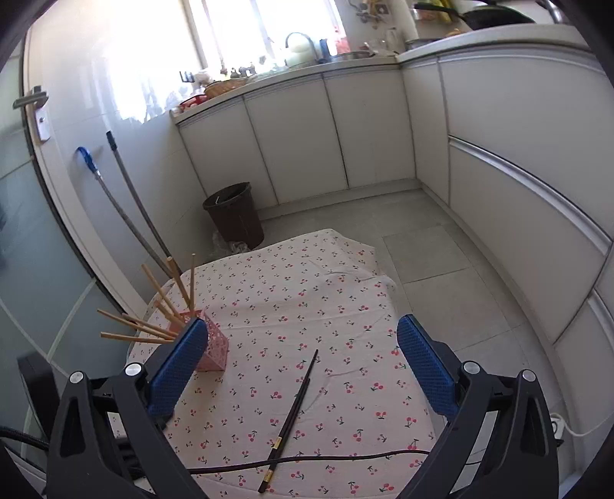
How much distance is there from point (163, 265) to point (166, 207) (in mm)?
366

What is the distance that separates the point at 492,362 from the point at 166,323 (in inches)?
34.16

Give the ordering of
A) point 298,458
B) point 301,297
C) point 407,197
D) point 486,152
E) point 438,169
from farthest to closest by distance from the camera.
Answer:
1. point 407,197
2. point 438,169
3. point 486,152
4. point 301,297
5. point 298,458

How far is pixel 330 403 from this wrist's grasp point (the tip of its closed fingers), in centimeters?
24.1

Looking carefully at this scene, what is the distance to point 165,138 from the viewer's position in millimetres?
937

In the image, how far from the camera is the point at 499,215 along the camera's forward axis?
53.3 cm

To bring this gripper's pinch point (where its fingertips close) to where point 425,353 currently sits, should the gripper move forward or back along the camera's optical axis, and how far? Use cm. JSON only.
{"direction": "back", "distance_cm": 4.8}

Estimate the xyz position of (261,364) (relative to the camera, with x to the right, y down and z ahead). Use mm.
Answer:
(-71, 188, 372)

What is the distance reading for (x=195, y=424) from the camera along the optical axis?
0.950ft

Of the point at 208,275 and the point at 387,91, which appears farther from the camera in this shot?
the point at 387,91

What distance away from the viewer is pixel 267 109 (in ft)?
3.30

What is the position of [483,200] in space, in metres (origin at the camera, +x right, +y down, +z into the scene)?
(0.601, -0.180, 0.602)

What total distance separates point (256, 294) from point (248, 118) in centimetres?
95.0

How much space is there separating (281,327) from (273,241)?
31.82 inches

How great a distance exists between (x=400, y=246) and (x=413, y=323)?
89.5 centimetres

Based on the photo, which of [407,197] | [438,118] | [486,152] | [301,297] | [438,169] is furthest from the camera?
[407,197]

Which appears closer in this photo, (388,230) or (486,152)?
(486,152)

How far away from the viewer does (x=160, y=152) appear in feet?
2.94

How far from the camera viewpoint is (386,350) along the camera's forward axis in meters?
0.33

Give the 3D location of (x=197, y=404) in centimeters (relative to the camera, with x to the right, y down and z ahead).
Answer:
(-18.5, 26.3, 32.2)

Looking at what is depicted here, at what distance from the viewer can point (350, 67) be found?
2.827 feet

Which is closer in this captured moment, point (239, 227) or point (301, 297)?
point (301, 297)

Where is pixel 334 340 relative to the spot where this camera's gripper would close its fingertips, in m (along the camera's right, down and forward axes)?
(0.052, 0.108, 0.247)

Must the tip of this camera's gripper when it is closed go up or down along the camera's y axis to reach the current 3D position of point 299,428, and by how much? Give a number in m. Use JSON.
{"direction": "down", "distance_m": 0.208}

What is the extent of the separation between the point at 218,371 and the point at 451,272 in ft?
2.57

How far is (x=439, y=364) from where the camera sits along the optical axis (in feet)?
0.23

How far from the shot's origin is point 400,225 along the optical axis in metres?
1.03
